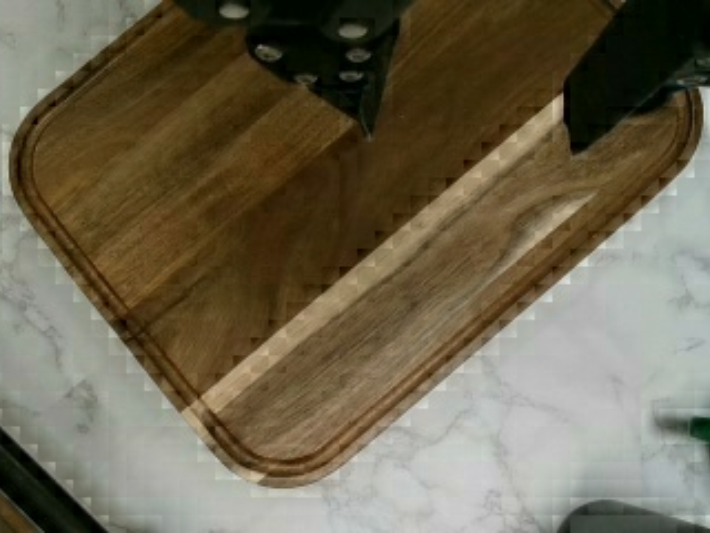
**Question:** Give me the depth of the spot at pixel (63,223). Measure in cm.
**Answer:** 45.0 cm

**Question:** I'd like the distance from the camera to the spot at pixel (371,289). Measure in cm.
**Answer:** 43.7 cm

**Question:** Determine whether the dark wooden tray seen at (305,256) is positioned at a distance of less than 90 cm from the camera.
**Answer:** yep

